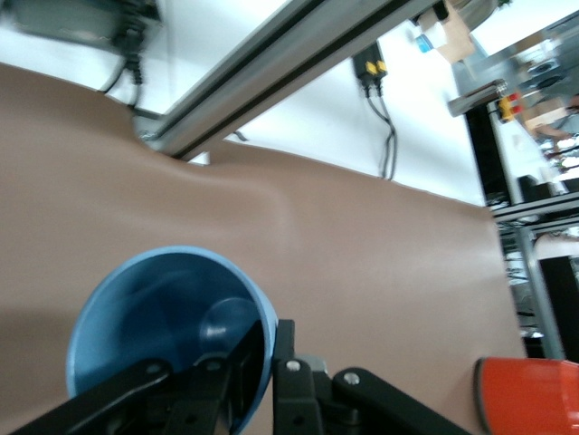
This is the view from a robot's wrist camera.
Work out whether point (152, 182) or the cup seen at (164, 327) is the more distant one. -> point (152, 182)
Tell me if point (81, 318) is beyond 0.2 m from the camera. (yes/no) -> No.
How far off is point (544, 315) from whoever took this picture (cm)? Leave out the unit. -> 158.2
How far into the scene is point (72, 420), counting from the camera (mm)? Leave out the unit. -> 89
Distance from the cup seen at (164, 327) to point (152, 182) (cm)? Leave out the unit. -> 20.3
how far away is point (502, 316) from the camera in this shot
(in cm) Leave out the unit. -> 105.9
